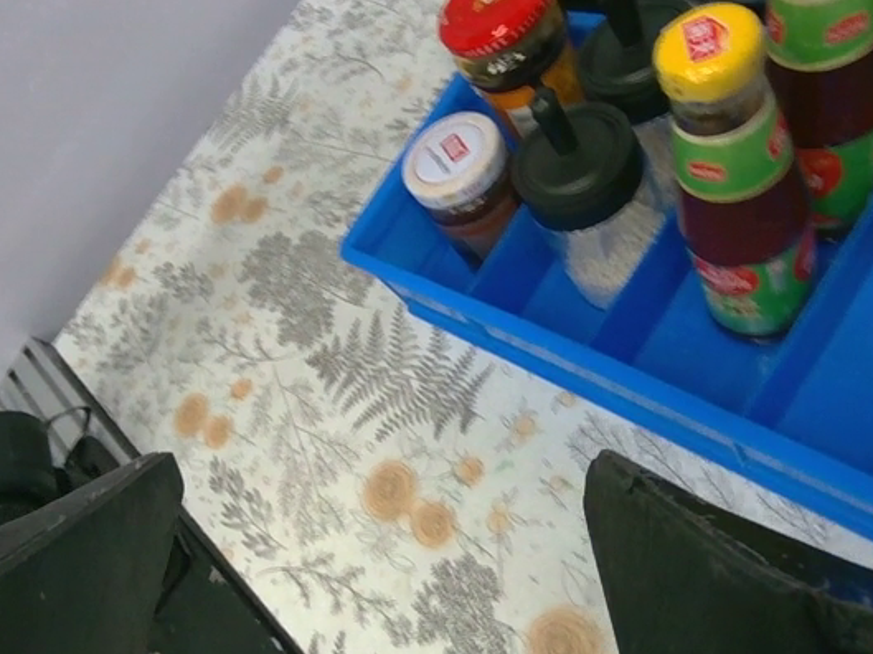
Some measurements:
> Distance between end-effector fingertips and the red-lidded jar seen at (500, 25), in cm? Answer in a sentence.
The fingertips are 30.6 cm from the red-lidded jar seen at (500, 25).
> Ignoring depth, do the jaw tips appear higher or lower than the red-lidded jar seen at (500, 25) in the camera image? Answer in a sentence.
The jaw tips are lower in the camera image.
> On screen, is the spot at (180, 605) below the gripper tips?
Yes.
